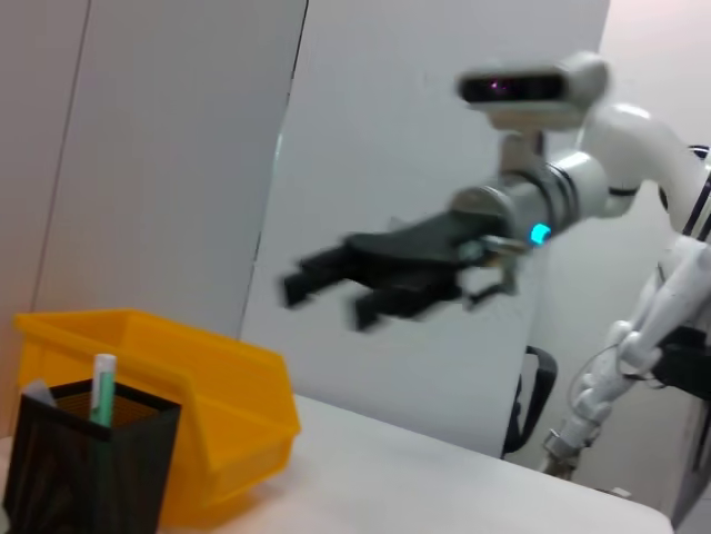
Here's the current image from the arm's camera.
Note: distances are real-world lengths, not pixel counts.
<question>How far from point (228, 511) is point (493, 512)?</question>
<answer>27.5 cm</answer>
<question>Quick one: point (260, 397) or point (421, 171), which is farther out from the camera?</question>
<answer>Point (421, 171)</answer>
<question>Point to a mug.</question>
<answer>Not in this picture</answer>
<question>Compute the depth of the bin at (156, 367) in camera coordinates.</question>
<answer>50.6 cm</answer>
<question>At which pixel can you see any holder, and how far away, in cm?</question>
<answer>(89, 467), 40.2 cm</answer>
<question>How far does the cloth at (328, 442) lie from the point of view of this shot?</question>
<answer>Not in this picture</answer>
